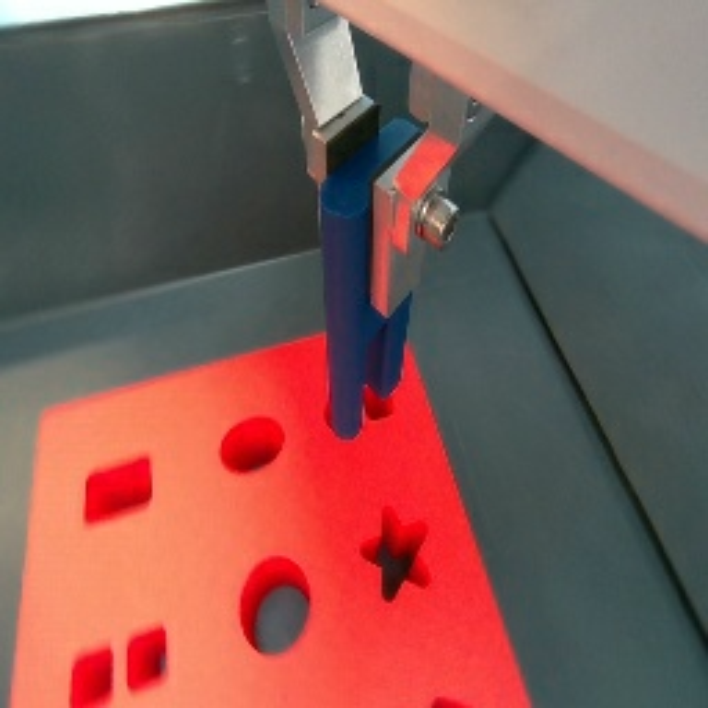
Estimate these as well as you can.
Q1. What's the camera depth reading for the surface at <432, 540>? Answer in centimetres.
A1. 23.2 centimetres.

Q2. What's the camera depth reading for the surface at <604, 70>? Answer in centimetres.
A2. 6.1 centimetres.

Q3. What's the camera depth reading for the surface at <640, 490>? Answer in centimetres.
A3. 28.9 centimetres.

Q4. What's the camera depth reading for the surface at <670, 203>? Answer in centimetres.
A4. 6.2 centimetres.

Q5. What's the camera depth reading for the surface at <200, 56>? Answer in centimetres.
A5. 29.4 centimetres.

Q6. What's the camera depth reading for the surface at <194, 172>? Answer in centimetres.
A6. 32.9 centimetres.

